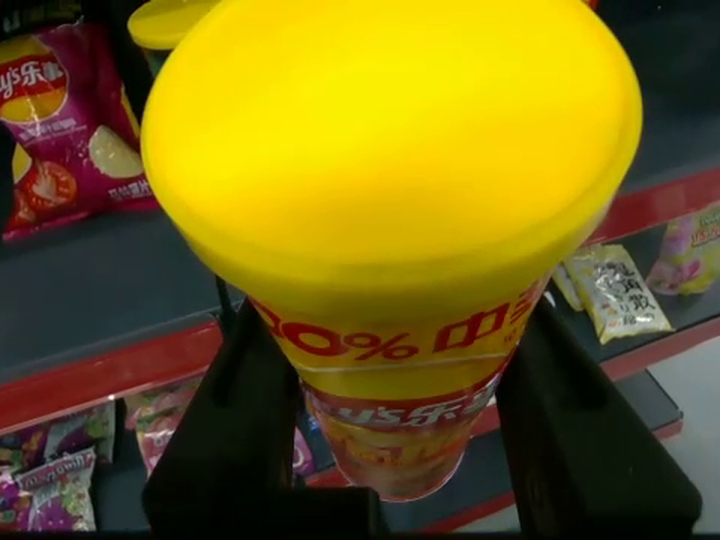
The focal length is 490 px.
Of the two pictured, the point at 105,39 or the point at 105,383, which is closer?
the point at 105,383

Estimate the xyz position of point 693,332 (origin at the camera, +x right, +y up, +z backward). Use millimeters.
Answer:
(592, -111, -867)

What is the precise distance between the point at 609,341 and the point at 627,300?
0.287 ft

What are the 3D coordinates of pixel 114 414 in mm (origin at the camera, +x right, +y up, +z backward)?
(-394, -233, -770)

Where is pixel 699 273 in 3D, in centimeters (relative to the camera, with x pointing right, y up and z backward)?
(60.2, -0.7, -86.9)

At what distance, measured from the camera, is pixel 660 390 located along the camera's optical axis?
1220 millimetres

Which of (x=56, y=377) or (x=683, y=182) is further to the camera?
(x=683, y=182)

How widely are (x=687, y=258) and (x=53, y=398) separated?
93.8cm

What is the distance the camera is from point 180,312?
1.304 ft

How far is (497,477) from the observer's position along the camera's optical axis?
1.076 meters

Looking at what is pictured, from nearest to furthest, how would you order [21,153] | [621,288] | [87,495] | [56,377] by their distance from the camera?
[56,377] < [21,153] < [87,495] < [621,288]

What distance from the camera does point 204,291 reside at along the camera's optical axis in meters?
0.412

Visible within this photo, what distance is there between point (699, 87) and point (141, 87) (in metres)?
0.629

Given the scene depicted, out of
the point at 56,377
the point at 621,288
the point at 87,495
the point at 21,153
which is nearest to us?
the point at 56,377

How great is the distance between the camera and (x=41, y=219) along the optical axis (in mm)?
466

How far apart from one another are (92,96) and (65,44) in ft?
0.159

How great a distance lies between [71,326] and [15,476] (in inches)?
19.23

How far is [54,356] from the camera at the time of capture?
0.374 metres

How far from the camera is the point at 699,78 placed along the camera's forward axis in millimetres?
587

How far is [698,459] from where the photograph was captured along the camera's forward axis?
121.3 cm

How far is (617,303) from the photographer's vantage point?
86.5 centimetres

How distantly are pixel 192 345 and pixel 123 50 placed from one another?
0.328 metres
